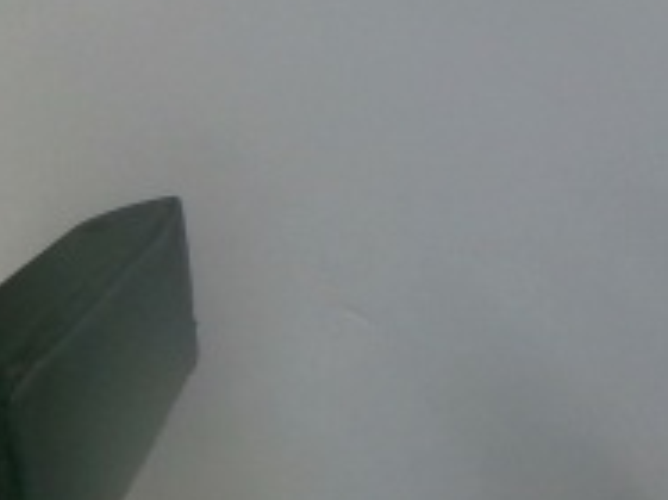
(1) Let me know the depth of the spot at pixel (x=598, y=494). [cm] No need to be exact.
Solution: ~15 cm
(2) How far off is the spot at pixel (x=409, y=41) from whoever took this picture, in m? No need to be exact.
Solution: ~0.26 m
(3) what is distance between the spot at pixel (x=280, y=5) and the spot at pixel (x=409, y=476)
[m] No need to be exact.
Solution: ~0.20 m
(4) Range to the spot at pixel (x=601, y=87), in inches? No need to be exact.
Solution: ~9 in
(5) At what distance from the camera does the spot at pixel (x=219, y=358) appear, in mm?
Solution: ~195 mm
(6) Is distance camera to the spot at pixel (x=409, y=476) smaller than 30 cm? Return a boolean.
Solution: True
